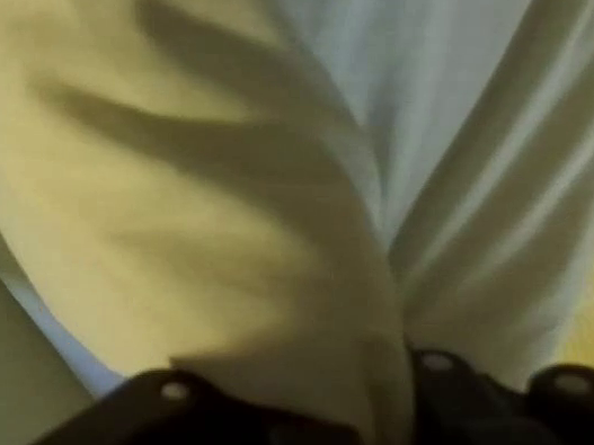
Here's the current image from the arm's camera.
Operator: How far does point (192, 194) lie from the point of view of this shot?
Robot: Looks like 12.5 cm.
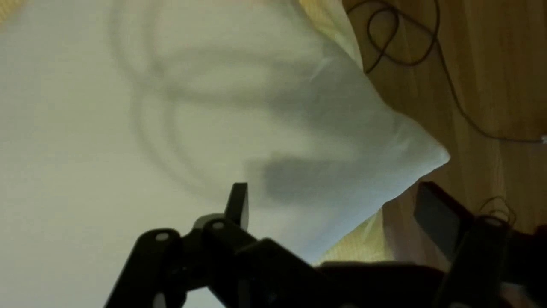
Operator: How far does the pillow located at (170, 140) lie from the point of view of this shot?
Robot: Looks like 31.0 cm.
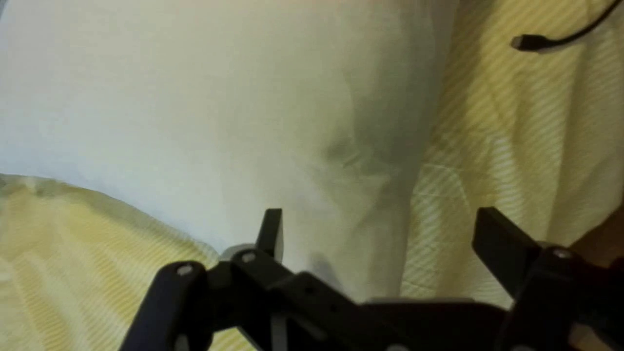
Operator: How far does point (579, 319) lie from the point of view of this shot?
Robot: Looks like 11.4 cm.
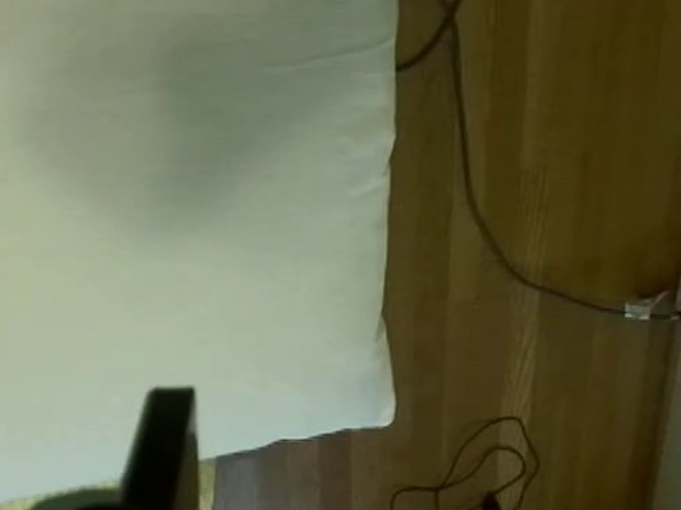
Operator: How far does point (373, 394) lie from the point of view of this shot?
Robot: Looks like 60.9 cm.
